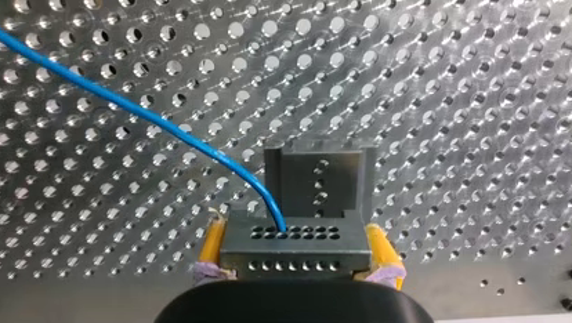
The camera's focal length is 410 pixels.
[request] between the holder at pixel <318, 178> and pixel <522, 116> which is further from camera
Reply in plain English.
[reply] Looks like pixel <522, 116>.
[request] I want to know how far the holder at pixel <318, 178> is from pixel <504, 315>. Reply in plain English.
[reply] Straight line: 274 mm.
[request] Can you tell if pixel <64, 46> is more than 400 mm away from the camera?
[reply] no
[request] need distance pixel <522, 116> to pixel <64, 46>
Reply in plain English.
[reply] It comes to 290 mm.
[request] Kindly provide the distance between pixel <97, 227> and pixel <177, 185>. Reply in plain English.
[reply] ~70 mm
